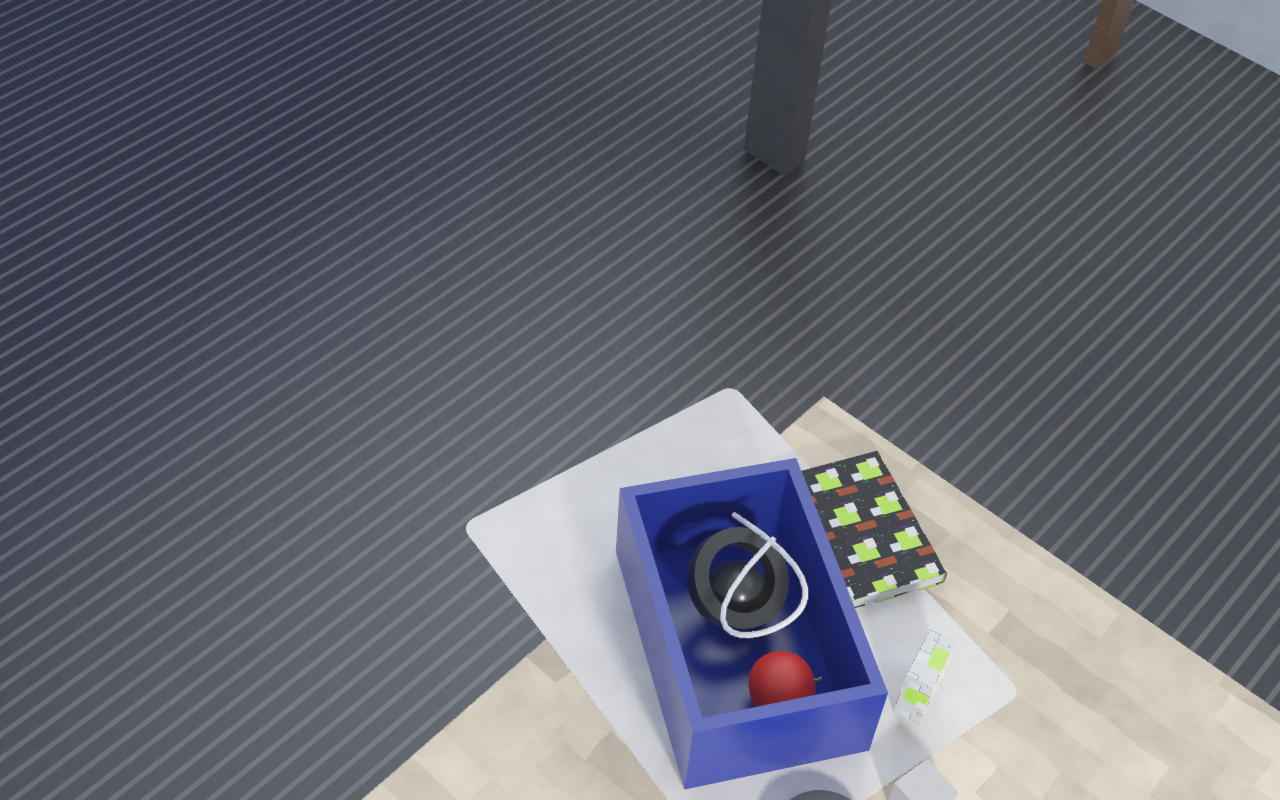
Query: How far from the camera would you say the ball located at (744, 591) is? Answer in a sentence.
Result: As far as I can tell, the ball located at (744, 591) is 5.6 ft from the camera.
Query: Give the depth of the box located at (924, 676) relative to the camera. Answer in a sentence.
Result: The box located at (924, 676) appears at a camera distance of 5.4 ft.
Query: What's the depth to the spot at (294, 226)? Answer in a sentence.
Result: In this image, the depth of the spot at (294, 226) is roughly 10.6 ft.
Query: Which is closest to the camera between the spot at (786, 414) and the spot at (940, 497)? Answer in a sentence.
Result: Of the two, the spot at (786, 414) and the spot at (940, 497), the one nearest the camera is the spot at (940, 497).
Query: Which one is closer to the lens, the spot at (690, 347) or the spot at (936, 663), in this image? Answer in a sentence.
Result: In the depth comparison of the spot at (690, 347) and the spot at (936, 663), the closer one is the spot at (936, 663).
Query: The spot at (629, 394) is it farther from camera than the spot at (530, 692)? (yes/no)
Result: Yes
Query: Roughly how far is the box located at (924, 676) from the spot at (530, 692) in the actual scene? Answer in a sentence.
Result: The box located at (924, 676) and the spot at (530, 692) sit about 1.4 ft from each other.
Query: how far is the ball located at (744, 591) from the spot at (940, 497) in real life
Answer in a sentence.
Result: The spot at (940, 497) and the ball located at (744, 591) sit about 1.0 ft from each other.
